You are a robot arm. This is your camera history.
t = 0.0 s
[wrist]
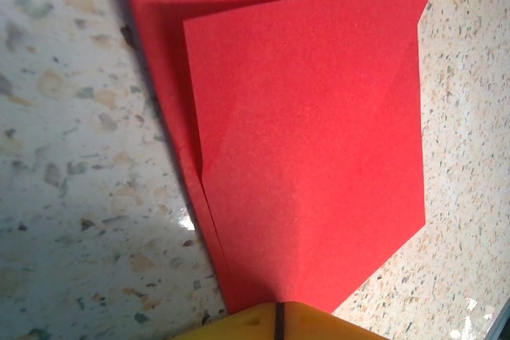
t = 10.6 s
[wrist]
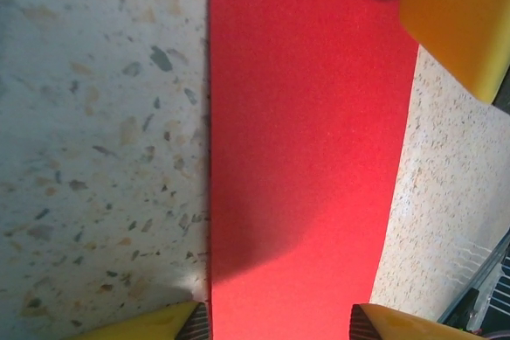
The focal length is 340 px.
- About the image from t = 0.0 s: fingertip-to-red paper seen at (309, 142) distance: 1.9 inches
